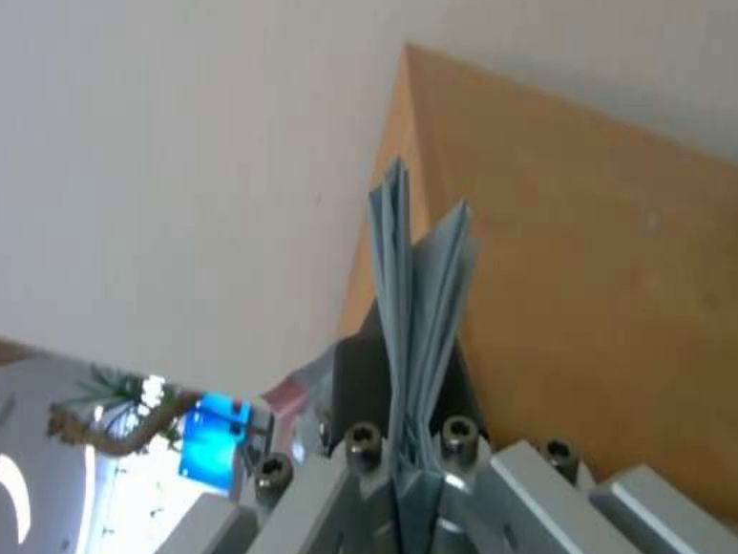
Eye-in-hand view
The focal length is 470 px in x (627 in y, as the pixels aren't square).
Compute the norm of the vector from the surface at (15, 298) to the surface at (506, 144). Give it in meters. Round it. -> 0.61 m
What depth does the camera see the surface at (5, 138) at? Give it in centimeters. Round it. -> 48 cm
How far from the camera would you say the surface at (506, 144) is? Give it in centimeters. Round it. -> 30 cm
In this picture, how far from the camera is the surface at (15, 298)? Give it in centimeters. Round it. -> 57 cm
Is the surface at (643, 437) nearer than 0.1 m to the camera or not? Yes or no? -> no
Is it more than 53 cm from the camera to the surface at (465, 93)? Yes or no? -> no
